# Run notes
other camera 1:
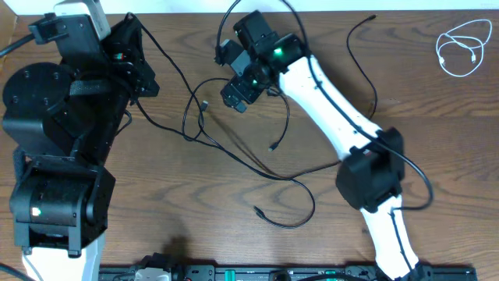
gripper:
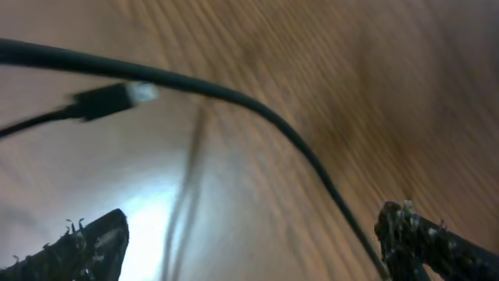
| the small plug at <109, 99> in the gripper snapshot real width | 0.027 m. |
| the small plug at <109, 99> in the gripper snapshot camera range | 0.242 m. |
